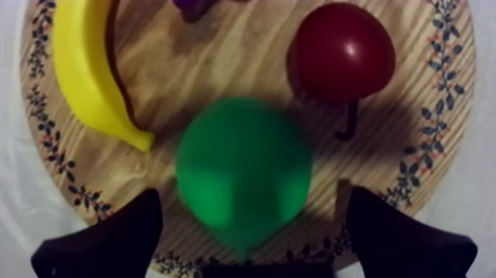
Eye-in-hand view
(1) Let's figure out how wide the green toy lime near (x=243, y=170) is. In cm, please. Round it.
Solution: roughly 6 cm
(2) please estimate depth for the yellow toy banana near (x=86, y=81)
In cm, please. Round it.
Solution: 15 cm.
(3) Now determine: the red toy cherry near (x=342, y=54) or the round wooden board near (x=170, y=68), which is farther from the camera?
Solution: the round wooden board
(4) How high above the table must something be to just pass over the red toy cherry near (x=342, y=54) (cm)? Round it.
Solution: Its top is 5 cm up.
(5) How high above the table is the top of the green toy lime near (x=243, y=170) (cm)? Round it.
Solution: Its top is 6 cm up.
